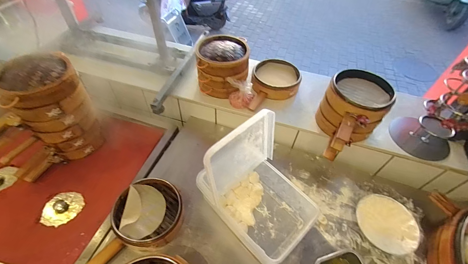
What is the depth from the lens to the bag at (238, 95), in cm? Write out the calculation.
Edge pixels: (240, 80), (240, 109)
Actual size across the view ≈ 9.7 cm
Apparent size = 109 − 80 = 29 px
Focal length ≈ 230 px
Distance = focal length × actual size ÷ apparent size = 230 × 9.7 ÷ 29 = 76.9 cm
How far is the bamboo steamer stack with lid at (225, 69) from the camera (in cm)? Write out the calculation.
Edge pixels: (222, 34), (222, 99)
Actual size across the view ≈ 23.1 cm
Apparent size = 99 − 34 = 65 px
Distance = focal length × actual size ÷ apparent size = 230 × 23.1 ÷ 65 = 81.7 cm
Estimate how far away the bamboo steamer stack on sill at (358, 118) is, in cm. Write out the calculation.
Edge pixels: (385, 79), (323, 156)
Actual size across the view ≈ 29.9 cm
Apparent size = √((385 − 323)² + (156 − 79)²) = 99 px
Distance = focal length × actual size ÷ apparent size = 230 × 29.9 ÷ 99 = 69.5 cm
